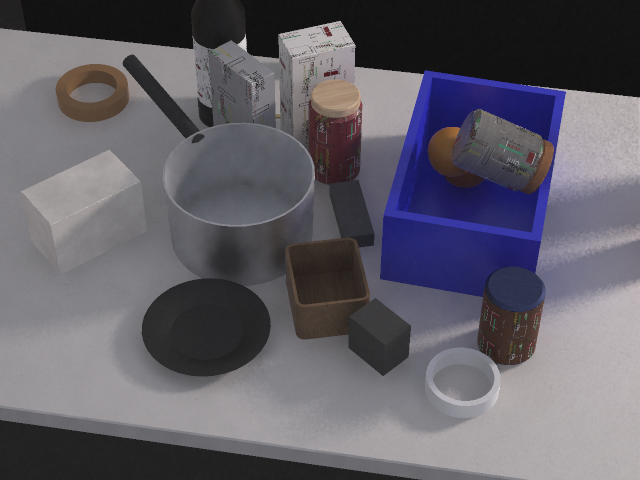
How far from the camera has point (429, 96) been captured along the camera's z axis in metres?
1.910

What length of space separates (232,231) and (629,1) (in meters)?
0.953

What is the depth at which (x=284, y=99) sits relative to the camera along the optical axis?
194.0 centimetres

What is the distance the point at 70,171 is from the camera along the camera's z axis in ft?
5.911

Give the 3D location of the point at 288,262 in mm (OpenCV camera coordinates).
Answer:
(-40, 29, 1732)

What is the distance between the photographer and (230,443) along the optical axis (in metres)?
1.622

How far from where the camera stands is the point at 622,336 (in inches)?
68.11

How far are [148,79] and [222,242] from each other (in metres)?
0.292

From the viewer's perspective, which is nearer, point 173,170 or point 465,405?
point 465,405

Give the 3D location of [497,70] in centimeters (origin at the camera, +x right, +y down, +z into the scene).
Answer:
(32.2, -30.8, 244.8)

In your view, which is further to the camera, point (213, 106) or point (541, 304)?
point (213, 106)

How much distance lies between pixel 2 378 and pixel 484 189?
28.12 inches

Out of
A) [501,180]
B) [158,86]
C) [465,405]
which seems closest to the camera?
[465,405]

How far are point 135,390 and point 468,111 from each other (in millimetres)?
634

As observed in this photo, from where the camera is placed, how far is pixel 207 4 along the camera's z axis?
6.109 feet

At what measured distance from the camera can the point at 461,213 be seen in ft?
6.170

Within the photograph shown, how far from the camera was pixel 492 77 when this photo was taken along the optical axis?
2462mm
